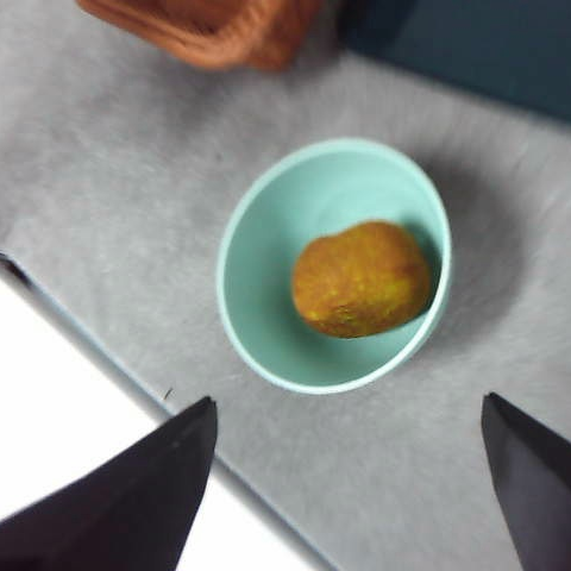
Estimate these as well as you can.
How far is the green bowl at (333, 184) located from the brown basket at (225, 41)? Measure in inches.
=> 4.0in
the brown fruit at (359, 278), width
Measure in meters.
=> 0.066m
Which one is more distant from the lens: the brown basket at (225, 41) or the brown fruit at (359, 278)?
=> The brown basket
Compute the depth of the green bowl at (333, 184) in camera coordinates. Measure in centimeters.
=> 27.9cm
